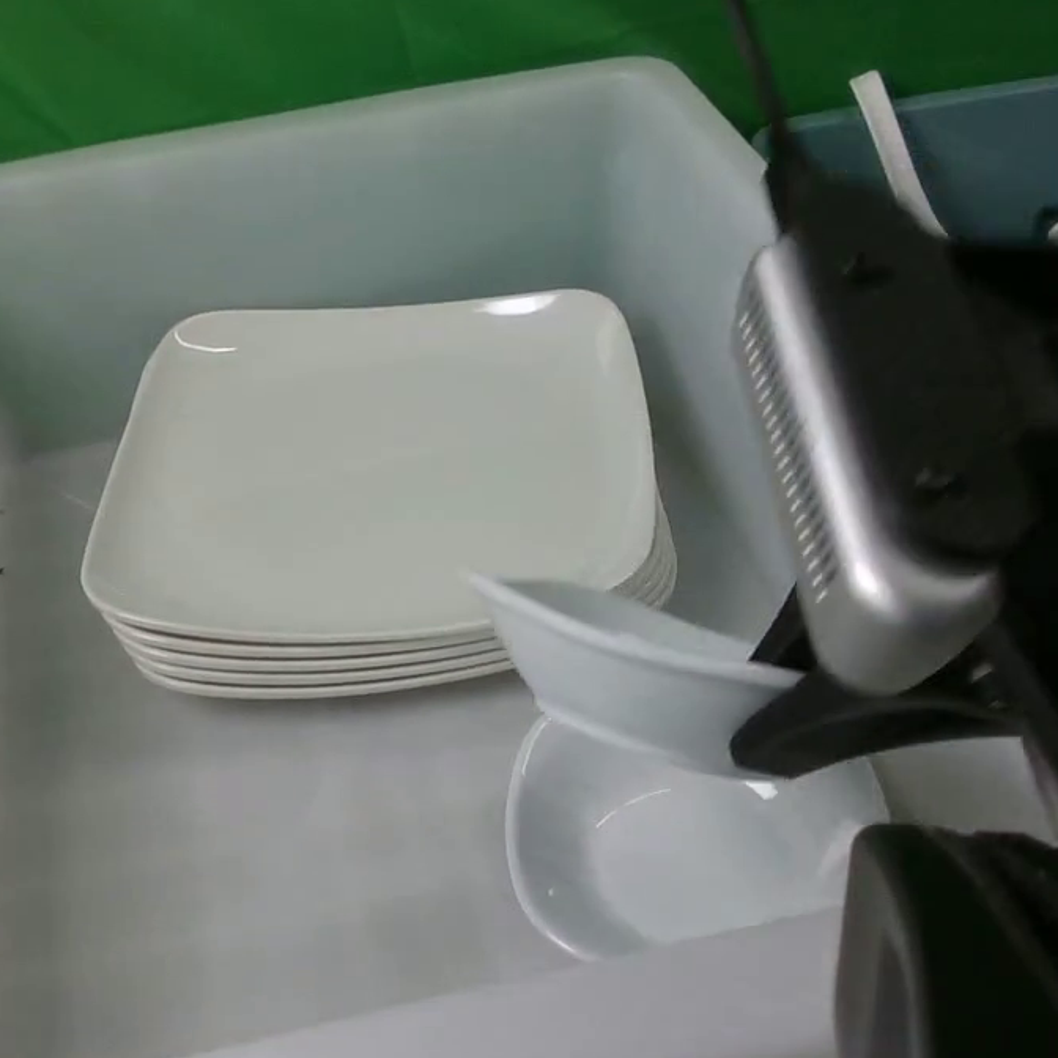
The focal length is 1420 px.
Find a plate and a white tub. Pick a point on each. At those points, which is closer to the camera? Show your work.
Plate: at (373, 451), depth ≈ 66.5 cm
White tub: at (59, 876), depth ≈ 54.5 cm
Depths: 54.5 < 66.5
Closer to the camera: white tub
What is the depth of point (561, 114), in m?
0.70
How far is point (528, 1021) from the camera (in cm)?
31.3
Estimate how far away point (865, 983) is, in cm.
11.2
